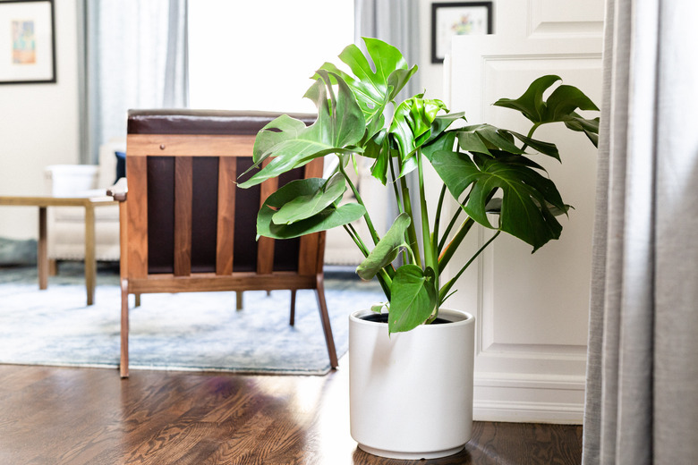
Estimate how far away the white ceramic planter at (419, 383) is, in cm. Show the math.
Edges: (441, 309), (441, 457)
Actual size: about 28.5 cm
Apparent size = 457 - 309 = 148 px
Focal length: about 670 px
Distance from the camera = focal length * actual size / apparent size = 670 * 28.5 / 148 = 129.0 cm
